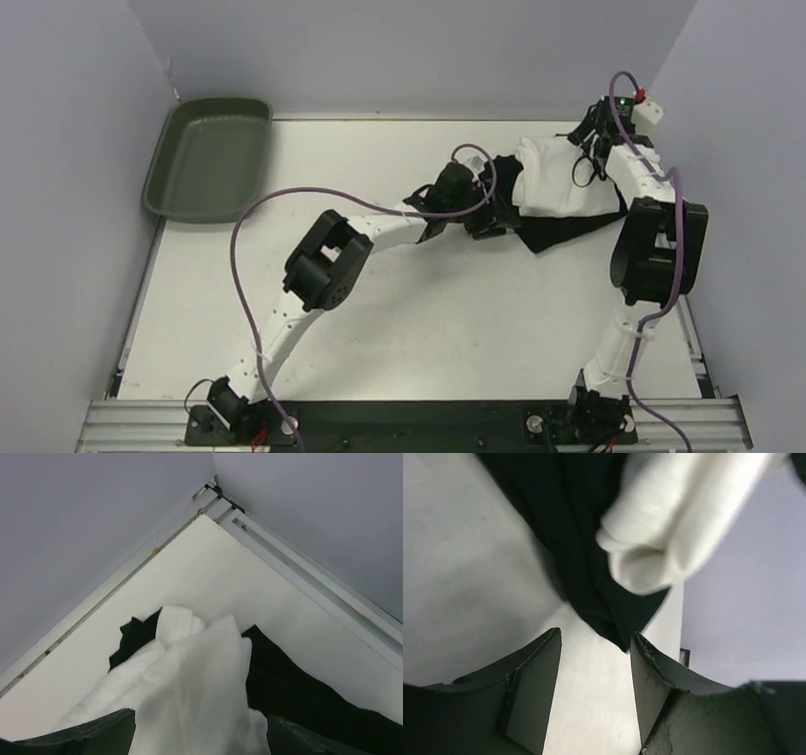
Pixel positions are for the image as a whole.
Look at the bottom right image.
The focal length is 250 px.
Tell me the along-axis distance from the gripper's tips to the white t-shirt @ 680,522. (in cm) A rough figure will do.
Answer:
2
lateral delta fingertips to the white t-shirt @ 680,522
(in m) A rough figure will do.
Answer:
right by 0.04
